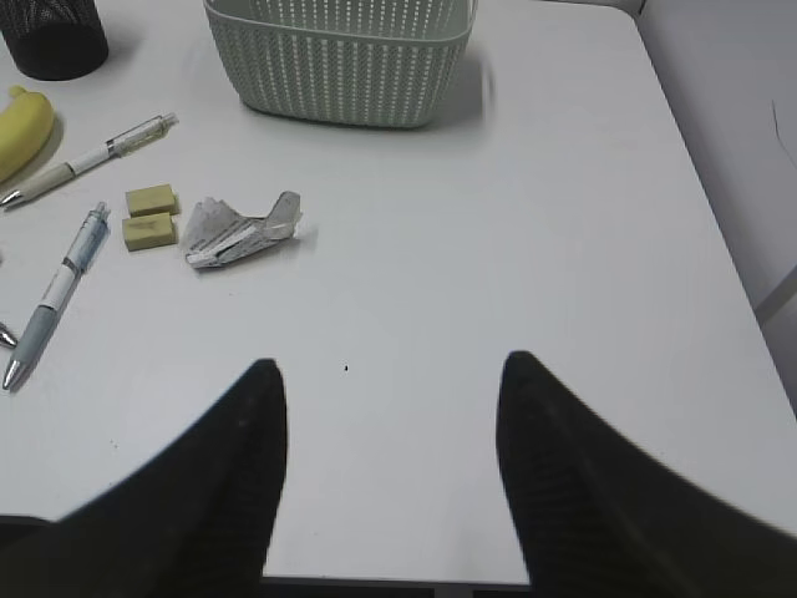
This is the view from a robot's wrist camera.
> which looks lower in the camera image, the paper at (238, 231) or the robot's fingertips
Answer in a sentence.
In the camera image, the robot's fingertips appear lower than the paper at (238, 231).
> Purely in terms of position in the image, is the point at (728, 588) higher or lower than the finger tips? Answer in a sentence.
The point at (728, 588) is lower in the image.
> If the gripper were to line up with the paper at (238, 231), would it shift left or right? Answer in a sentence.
The paper at (238, 231) lies to the gripper's left.
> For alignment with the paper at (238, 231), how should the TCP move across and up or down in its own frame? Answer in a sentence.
In the tool frame, pointing the fingers straight at the paper at (238, 231) calls for a shift of 99 millimetres to the left and 68 millimetres down.
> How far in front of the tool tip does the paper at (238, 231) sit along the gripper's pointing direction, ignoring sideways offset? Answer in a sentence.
The axial distance from the jaws to the paper at (238, 231) is 286 millimetres.
